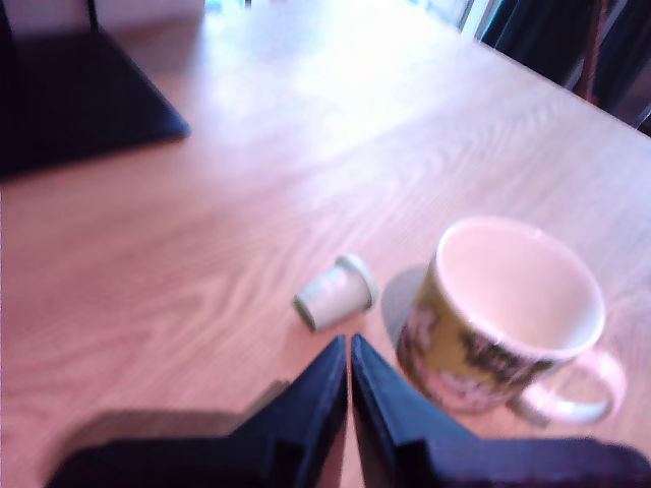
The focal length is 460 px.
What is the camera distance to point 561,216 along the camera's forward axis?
395 mm

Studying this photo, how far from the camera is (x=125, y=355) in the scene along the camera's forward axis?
24.1 cm

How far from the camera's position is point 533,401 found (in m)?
0.241

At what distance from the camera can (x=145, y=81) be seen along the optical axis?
1.298ft

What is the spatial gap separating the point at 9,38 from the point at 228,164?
206 millimetres

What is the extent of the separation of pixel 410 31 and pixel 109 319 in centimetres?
52.8

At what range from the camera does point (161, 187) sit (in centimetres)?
32.7

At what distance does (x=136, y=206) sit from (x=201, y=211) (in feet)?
0.138

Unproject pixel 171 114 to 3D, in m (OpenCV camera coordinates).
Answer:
(-0.122, -0.104, 0.372)

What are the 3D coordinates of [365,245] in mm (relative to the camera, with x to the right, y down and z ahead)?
(30, 1, 328)

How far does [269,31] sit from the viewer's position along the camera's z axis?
0.523 meters

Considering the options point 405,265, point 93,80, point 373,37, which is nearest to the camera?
point 405,265

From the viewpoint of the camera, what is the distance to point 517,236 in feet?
0.826

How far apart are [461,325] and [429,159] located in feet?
0.789

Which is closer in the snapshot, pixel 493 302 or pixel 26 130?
pixel 493 302

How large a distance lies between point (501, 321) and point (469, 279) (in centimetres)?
3.2

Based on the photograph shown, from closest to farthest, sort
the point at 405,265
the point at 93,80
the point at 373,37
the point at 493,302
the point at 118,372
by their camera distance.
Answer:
the point at 118,372 → the point at 493,302 → the point at 405,265 → the point at 93,80 → the point at 373,37

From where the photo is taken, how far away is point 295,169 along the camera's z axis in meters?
0.370

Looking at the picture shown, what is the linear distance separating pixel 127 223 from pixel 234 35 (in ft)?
0.959

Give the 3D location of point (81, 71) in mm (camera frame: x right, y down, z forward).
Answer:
(-201, -144, 387)

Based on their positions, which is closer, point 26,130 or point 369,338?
point 369,338

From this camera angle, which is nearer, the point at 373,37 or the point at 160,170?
the point at 160,170

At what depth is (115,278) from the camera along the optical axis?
0.888 feet
